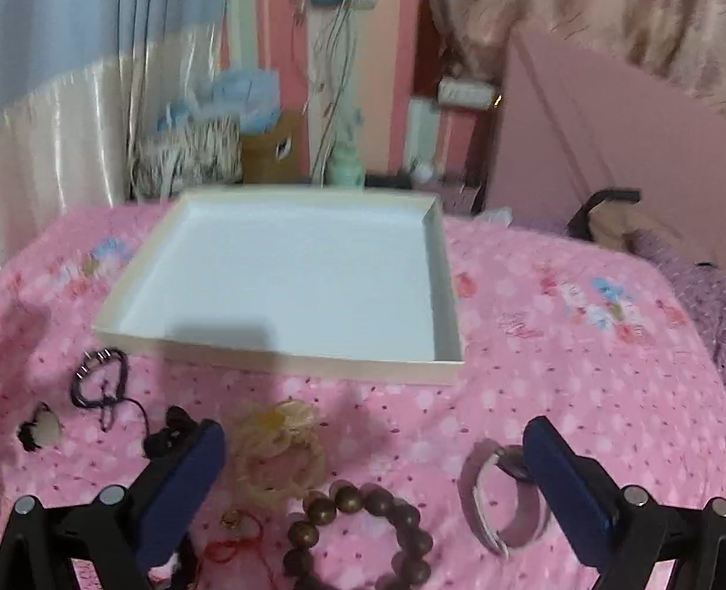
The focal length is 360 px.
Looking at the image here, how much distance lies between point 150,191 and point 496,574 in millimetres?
836

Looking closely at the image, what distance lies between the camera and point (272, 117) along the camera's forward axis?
843 mm

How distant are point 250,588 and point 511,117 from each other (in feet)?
3.175

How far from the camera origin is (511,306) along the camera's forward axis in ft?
1.085

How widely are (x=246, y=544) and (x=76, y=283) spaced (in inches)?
14.06

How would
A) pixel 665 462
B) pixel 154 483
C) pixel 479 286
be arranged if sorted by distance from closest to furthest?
pixel 154 483 → pixel 665 462 → pixel 479 286

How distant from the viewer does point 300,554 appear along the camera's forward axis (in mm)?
173

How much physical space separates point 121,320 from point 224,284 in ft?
0.387

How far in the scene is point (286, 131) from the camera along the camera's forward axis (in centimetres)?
86.7

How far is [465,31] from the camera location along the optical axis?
71.2 centimetres

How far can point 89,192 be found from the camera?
0.506m

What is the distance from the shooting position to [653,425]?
0.234 meters

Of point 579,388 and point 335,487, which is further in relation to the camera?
point 579,388

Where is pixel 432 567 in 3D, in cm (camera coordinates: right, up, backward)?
(4.3, -17.1, -17.7)

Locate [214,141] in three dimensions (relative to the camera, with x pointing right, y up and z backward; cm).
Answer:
(-29.8, 31.2, -63.9)

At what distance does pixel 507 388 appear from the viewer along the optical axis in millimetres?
270

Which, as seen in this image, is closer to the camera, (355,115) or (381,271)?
(381,271)
